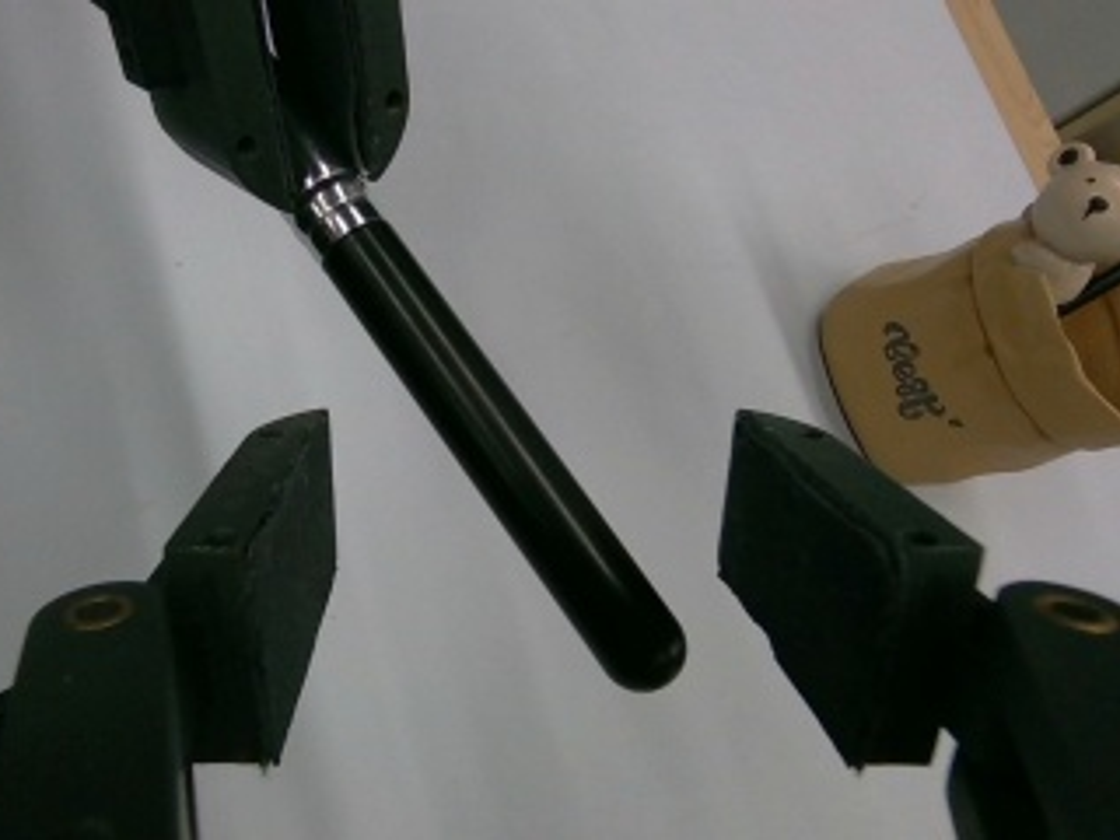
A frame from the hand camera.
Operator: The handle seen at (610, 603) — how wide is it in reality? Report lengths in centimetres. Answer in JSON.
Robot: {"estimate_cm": 1.1}
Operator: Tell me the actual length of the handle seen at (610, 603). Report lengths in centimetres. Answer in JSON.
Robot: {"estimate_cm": 7.5}
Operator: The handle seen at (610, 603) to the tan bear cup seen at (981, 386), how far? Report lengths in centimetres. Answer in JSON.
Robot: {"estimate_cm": 19.1}
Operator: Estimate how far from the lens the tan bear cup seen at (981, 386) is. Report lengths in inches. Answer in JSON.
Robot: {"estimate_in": 9.0}
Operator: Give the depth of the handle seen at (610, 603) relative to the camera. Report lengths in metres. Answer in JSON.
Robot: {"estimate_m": 0.100}
